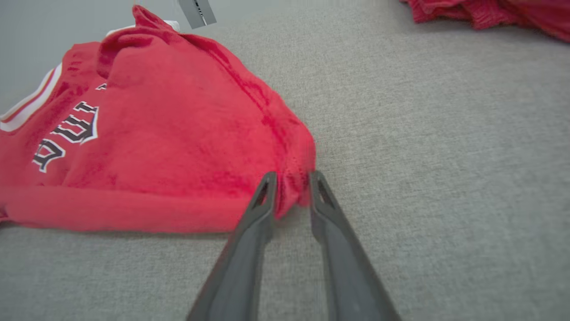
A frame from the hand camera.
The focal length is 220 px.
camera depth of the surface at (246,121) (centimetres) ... 14.0
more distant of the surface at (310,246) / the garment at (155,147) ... garment at (155,147)
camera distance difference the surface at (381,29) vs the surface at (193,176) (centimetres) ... 8.0
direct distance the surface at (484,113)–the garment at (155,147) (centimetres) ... 20.9
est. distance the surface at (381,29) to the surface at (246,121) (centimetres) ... 17.1
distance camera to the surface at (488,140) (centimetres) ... 12.1
